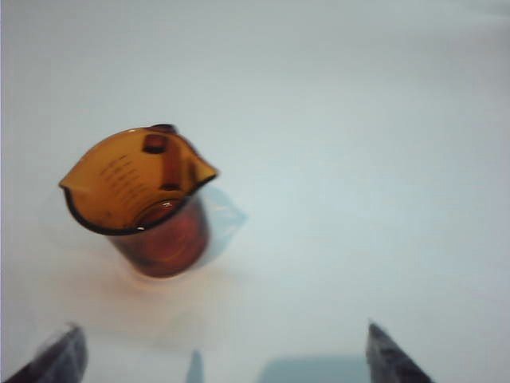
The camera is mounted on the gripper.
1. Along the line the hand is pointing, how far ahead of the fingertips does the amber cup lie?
10.4 centimetres
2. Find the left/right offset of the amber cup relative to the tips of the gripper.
6.2 centimetres to the left
